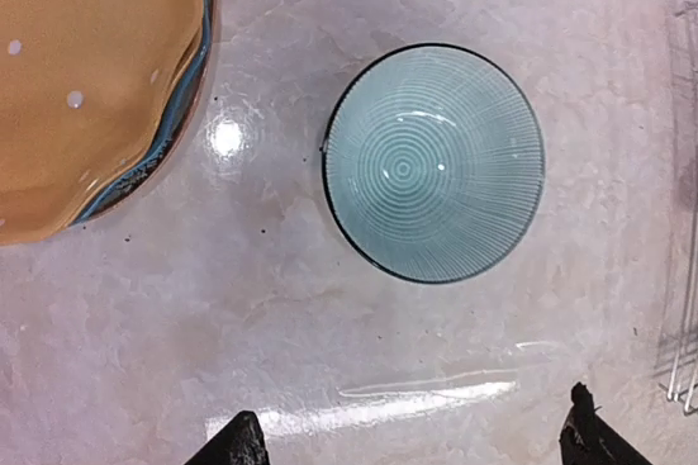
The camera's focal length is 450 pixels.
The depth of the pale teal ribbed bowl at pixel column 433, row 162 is 0.26 m.
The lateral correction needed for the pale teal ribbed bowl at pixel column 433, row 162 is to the right.
